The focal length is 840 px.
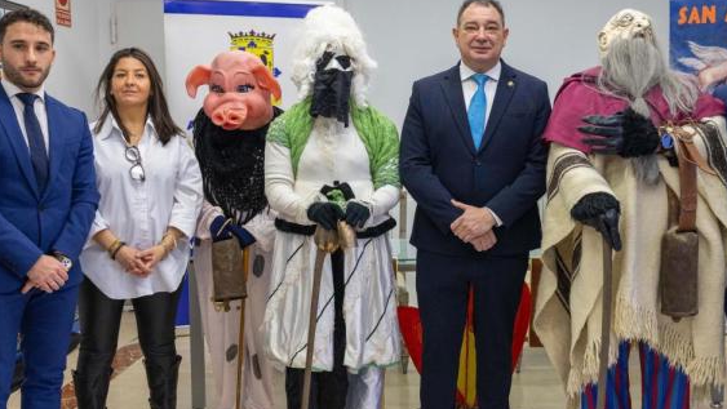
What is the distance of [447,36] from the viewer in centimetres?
585

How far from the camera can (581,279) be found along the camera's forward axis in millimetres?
2666

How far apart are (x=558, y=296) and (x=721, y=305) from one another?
21.0 inches

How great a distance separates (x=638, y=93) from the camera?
2.60 meters

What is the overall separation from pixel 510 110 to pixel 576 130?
10.1 inches

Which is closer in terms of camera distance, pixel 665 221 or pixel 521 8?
pixel 665 221

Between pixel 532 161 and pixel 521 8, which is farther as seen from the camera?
pixel 521 8

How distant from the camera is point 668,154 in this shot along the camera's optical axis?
2.57 metres

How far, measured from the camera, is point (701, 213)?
2.54 meters

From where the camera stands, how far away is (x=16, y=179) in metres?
2.63

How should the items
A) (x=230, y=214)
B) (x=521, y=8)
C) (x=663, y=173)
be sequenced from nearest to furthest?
(x=663, y=173), (x=230, y=214), (x=521, y=8)

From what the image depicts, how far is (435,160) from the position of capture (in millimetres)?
2854

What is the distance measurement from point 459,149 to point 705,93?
0.83 meters

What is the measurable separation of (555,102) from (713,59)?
8.96 feet

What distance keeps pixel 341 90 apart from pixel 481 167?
0.52 meters

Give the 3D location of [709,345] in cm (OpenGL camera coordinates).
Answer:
(110, -45, -258)

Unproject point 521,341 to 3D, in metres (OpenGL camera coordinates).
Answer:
(0.65, -0.56, -3.40)

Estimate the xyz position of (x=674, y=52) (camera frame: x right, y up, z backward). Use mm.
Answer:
(1929, 947, -5070)

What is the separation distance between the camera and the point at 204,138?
3.27m

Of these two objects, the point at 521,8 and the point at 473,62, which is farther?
the point at 521,8

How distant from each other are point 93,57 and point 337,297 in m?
3.69

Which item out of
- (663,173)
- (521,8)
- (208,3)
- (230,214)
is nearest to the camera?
(663,173)

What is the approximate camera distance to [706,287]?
256 cm
